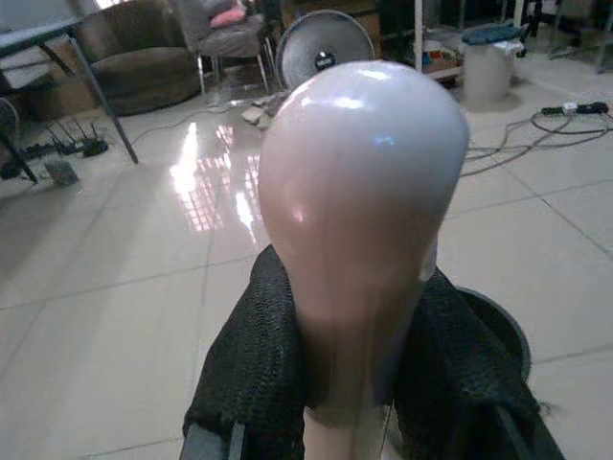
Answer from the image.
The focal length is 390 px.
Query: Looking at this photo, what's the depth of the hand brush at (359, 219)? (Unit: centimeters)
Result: 7.2 centimeters
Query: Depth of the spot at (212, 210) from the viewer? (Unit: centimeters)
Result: 137.6 centimeters
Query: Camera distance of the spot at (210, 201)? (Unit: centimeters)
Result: 142.1 centimeters
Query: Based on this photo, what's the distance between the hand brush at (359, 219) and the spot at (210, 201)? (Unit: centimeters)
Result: 140.5 centimeters
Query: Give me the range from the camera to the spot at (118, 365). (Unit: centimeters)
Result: 89.9 centimeters
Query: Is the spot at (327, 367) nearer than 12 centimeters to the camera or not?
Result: yes
